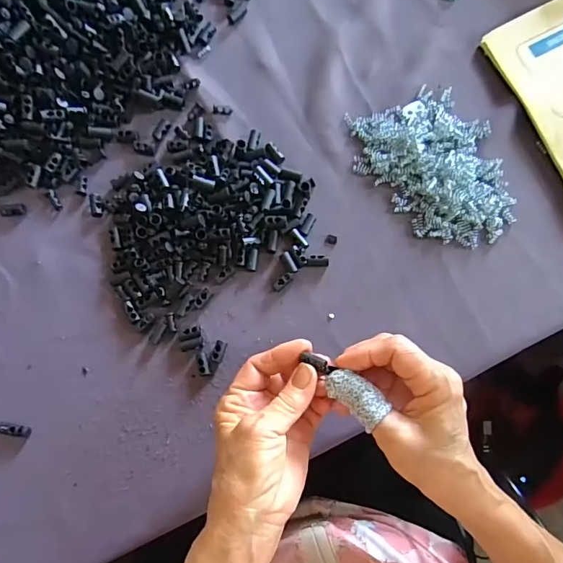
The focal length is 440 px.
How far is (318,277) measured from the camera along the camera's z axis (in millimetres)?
371

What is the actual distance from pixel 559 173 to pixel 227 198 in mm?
283

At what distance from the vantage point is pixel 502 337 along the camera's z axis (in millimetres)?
346

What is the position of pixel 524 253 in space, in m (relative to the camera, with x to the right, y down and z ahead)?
(0.208, -0.021, 0.363)

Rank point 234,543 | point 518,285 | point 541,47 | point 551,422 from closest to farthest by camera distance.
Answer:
point 234,543
point 518,285
point 541,47
point 551,422

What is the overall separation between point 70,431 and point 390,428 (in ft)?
0.856

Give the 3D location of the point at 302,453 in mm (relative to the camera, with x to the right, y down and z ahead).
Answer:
(15, 121, 287)

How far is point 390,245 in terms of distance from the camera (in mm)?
369

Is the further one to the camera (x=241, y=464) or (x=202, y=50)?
(x=202, y=50)

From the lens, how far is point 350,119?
0.404 m

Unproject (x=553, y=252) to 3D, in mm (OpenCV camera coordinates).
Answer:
(232, -22, 360)

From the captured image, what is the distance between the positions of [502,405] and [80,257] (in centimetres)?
74.9

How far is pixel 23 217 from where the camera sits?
406 millimetres

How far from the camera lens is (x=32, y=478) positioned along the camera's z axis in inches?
13.74

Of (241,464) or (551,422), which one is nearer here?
(241,464)

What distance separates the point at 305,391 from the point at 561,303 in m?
0.236

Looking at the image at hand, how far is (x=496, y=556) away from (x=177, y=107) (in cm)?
43.3

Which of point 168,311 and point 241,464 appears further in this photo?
point 168,311

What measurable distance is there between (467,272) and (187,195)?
241 mm

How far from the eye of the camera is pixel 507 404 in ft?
2.536

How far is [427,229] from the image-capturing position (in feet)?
1.218

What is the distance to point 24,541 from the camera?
1.093 ft

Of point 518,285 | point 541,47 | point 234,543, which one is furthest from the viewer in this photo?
point 541,47
